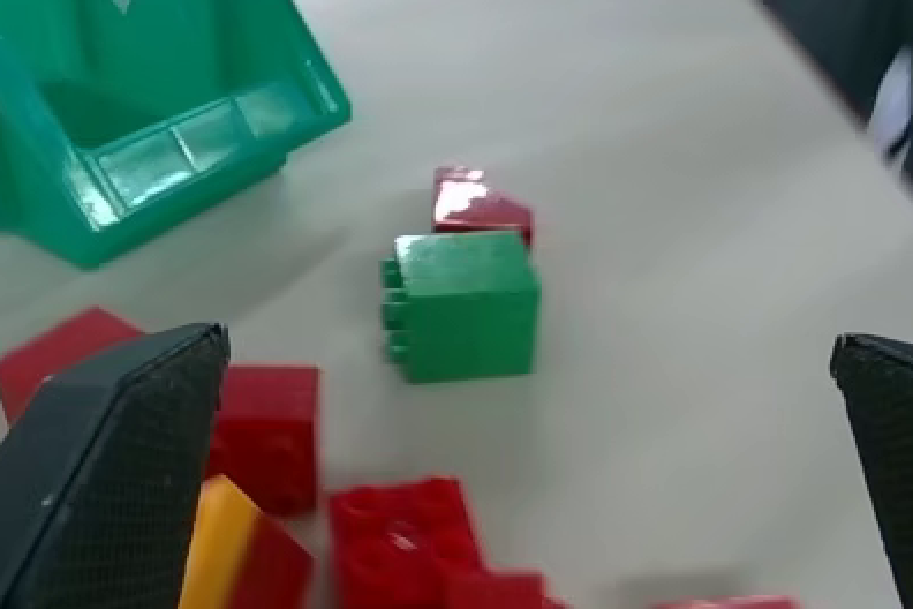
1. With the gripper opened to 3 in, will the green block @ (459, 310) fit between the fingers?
Yes.
